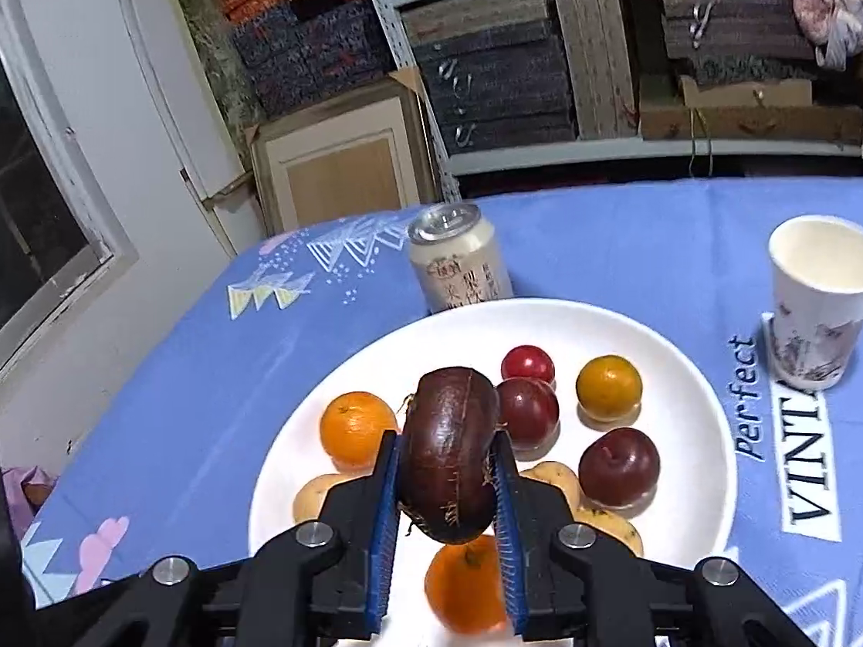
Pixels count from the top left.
Which way in the image should the paper cup @ (x=831, y=267) be dragged so it ends up nearer the can @ (x=454, y=249), right or left? Left
A helper must lay a rope straight from the camera to one object. Which requires the shortest rope, the paper cup @ (x=831, y=267) or the can @ (x=454, y=249)? The paper cup
Plotting raw top-origin pixel (x, y) centers on a standard y-up chart, which point sits nearer the chart's bottom, the can @ (x=454, y=249) or the yellow fruit @ (x=608, y=382)? The can
If the wrist camera were aimed at the can @ (x=454, y=249), which way should it pan to aim at the yellow fruit @ (x=608, y=382), left or right? Right
Suppose the picture is drawn on a screen starting at its top row. Which shows up first, the can @ (x=454, y=249) or the yellow fruit @ (x=608, y=382)? The can
If the paper cup @ (x=831, y=267) is nudged a bit to the right in the camera view, does the horizontal gap between it and the yellow fruit @ (x=608, y=382) shrink? No
